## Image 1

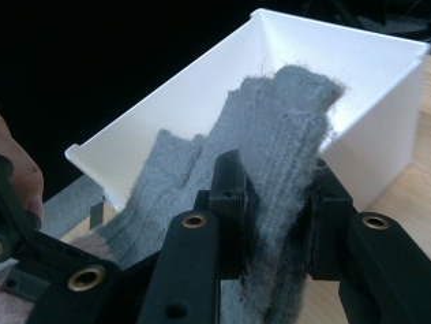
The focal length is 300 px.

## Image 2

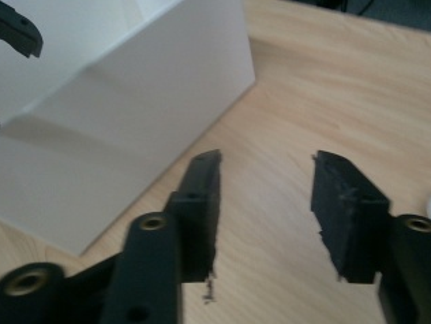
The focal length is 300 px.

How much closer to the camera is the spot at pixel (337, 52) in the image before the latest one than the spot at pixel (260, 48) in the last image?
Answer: 0.112 m.
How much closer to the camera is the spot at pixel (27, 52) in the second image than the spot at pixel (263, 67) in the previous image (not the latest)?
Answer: 0.229 m.
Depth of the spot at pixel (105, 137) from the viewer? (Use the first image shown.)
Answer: 0.336 m.
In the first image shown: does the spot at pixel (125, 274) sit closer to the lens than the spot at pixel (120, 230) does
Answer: Yes.
